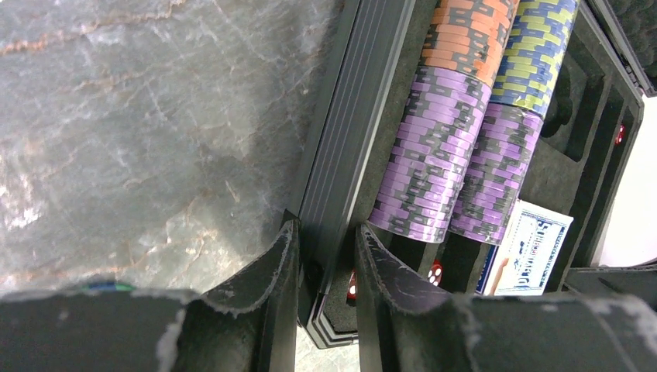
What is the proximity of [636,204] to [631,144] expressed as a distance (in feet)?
1.032

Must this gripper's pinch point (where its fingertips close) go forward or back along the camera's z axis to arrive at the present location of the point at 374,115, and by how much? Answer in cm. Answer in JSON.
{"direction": "back", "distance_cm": 2.0}

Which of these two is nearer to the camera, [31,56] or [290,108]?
[31,56]

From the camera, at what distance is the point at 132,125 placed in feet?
0.424

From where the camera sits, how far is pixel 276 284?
0.263ft

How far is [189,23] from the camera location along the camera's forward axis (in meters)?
0.130

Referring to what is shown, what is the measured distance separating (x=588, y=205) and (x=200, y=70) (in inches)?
12.44

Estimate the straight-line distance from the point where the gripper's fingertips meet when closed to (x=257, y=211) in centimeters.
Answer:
4.3

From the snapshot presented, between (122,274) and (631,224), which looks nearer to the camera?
(122,274)

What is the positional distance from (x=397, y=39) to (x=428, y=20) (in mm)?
20

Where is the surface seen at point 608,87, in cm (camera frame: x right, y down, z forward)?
(20.5, -7.4, 24.7)

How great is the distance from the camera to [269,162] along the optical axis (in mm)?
167

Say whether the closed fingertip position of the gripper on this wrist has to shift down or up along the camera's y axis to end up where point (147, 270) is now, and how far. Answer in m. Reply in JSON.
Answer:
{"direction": "down", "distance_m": 0.018}

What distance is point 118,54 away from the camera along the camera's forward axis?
0.121 m

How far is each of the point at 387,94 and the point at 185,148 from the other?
88 mm

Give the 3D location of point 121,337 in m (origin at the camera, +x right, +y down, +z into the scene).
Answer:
(-0.020, 0.014, 0.031)

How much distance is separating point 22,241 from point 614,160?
0.416 metres

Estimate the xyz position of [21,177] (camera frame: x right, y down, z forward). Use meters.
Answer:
(-0.108, -0.003, 0.115)

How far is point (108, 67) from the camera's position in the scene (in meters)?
0.120

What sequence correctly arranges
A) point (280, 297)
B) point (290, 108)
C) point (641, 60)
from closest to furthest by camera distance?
point (280, 297)
point (290, 108)
point (641, 60)

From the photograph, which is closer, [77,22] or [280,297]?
[280,297]

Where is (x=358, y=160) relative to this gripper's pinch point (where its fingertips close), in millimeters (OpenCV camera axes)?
(11, -29, -19)

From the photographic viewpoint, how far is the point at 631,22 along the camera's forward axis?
24.3 cm

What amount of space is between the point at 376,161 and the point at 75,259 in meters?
0.126

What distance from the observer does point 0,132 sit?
10.9 cm

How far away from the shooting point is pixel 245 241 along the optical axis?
0.172m

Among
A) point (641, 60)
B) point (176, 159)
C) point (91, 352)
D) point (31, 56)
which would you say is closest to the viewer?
point (91, 352)
